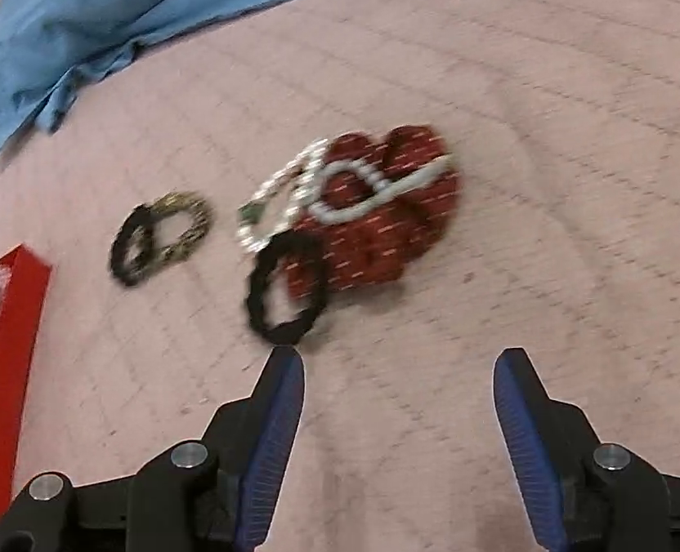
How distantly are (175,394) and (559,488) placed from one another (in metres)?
0.22

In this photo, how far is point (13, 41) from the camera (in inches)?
21.82

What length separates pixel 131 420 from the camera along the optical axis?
25.5 cm

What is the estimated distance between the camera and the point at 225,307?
0.867ft

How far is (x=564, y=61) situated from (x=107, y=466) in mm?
338

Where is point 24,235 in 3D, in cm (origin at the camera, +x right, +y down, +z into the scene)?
(-32.3, -3.3, 43.8)

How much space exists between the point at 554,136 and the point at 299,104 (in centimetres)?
17.5

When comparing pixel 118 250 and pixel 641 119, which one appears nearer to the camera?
pixel 641 119

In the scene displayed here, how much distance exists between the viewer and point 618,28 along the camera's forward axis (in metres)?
0.23

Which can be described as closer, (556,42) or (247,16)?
(556,42)

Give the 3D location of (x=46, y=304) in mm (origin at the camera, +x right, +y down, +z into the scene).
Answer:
(-237, 28, 356)

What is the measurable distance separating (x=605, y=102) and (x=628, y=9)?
0.08 meters

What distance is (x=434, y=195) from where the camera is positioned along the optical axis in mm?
219

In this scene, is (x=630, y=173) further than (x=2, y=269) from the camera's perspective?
No

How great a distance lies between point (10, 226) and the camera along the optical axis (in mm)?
472

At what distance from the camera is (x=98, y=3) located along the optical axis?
1.604 ft

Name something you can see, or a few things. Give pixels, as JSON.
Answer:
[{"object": "loose black bracelet", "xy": [285, 284]}]

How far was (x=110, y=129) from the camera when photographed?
455 mm
